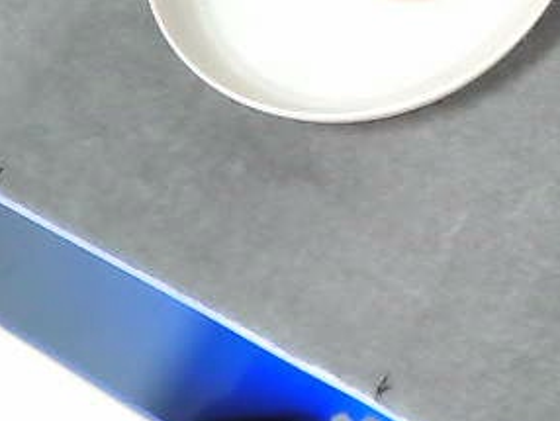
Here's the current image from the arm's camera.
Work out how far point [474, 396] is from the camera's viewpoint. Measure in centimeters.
Approx. 33.6 cm
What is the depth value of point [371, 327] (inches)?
Approx. 14.1 in
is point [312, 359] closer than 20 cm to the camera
No
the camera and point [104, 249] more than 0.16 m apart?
Yes
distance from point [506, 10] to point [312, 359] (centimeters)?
Approx. 17.0 cm
